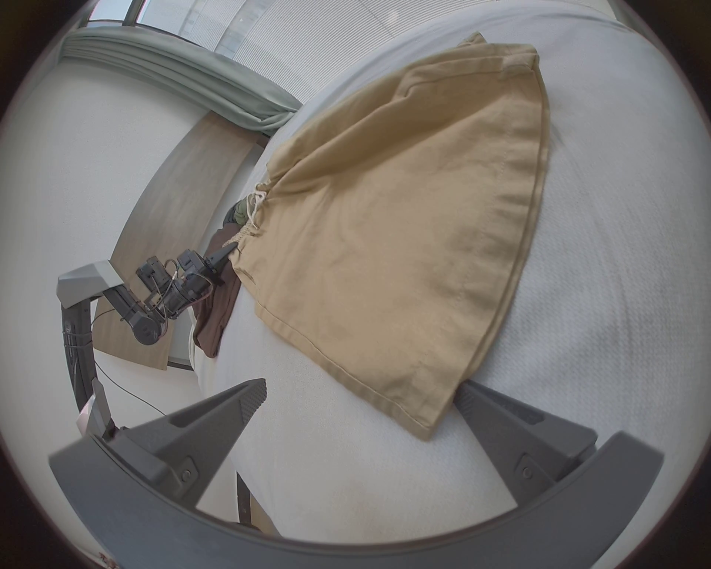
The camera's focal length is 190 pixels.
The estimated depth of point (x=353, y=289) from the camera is 5.4 inches.
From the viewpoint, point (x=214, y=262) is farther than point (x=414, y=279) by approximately 9.1 inches.
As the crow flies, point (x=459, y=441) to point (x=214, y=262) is 17.6 inches.
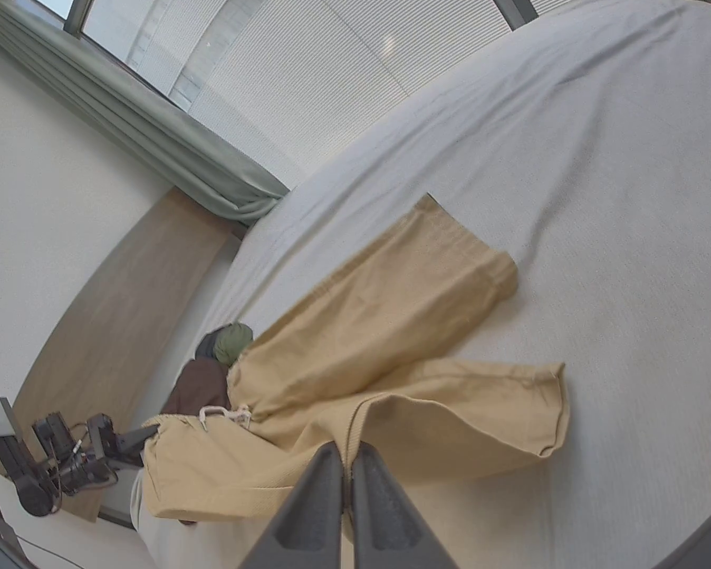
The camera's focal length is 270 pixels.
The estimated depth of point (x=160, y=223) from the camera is 42.7 inches.
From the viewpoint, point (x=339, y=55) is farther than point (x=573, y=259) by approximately 29.6 inches.
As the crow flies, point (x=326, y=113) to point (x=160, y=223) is 36.1 inches.
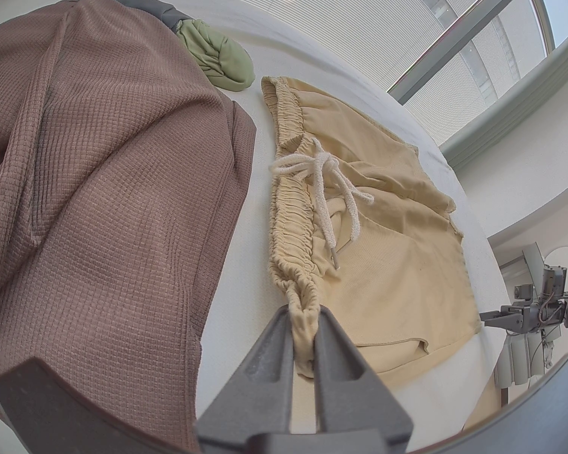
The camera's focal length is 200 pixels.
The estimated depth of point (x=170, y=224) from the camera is 3.9 inches.
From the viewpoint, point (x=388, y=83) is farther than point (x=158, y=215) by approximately 37.4 inches.
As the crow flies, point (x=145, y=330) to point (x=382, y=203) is 8.7 inches.
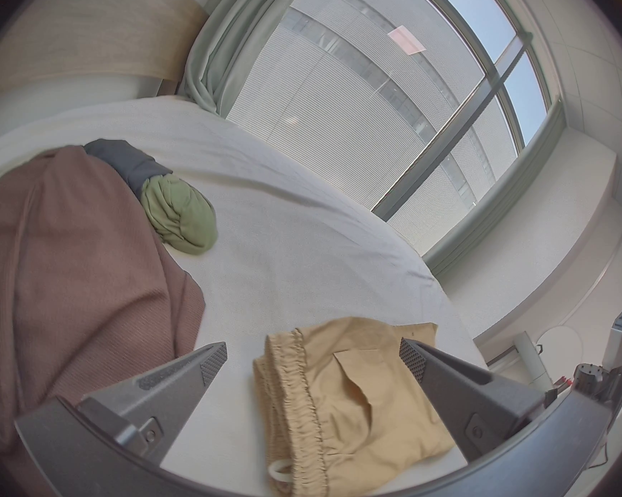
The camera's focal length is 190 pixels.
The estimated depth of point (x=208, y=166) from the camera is 14.7 inches.
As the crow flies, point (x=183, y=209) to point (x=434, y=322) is 29.5 inches.
